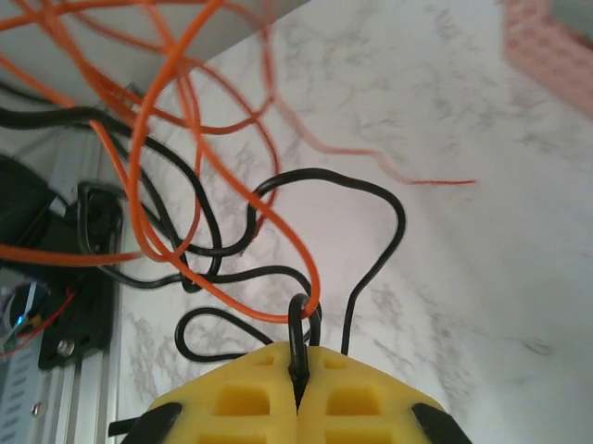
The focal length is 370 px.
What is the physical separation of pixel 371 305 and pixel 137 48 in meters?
0.49

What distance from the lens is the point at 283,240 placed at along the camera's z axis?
0.29 meters

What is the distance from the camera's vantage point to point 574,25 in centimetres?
18.7

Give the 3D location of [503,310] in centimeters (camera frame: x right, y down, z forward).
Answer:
(11.5, 4.8, 20.2)

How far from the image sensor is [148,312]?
0.30 m

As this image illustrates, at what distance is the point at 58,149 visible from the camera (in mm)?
537

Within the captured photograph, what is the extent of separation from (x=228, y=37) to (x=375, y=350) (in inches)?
18.62

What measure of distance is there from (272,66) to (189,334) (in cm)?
30.9

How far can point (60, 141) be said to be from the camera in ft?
1.80

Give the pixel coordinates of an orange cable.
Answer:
[197,211]

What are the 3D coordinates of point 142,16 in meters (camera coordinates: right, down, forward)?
(-0.205, -0.278, 0.481)

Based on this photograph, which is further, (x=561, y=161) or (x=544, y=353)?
(x=561, y=161)

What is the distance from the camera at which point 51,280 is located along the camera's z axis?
1.049ft

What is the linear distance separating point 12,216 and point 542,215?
14.27 inches

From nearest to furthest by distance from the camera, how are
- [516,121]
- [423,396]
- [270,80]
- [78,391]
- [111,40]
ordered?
[423,396]
[516,121]
[78,391]
[270,80]
[111,40]

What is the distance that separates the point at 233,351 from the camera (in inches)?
10.04

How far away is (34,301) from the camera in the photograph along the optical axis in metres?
0.36

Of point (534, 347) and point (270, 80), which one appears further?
point (270, 80)
